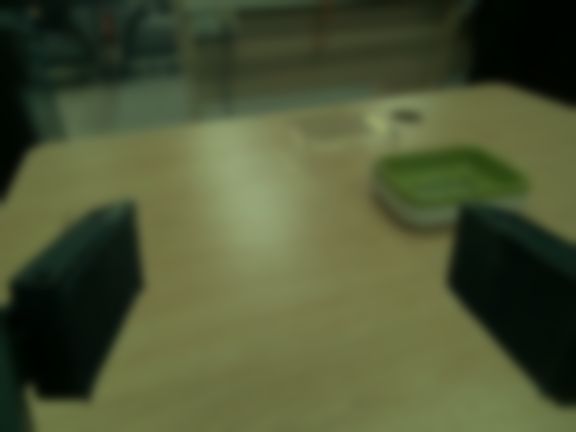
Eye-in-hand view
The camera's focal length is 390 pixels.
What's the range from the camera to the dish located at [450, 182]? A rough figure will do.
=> approximately 413mm
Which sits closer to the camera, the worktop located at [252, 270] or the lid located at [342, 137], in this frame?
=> the worktop
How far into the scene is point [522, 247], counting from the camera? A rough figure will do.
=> approximately 83mm
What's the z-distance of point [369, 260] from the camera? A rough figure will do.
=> approximately 338mm
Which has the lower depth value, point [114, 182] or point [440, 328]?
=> point [440, 328]
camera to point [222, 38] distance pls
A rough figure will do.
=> approximately 1447mm
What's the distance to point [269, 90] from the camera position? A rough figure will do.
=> approximately 1600mm
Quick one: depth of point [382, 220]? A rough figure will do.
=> approximately 386mm
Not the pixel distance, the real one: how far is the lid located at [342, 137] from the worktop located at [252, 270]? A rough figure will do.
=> approximately 240mm
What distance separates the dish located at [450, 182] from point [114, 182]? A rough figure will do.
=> approximately 371mm
